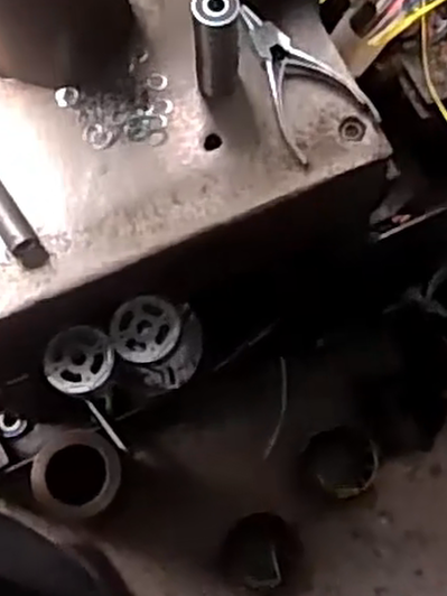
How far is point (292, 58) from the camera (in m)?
0.62
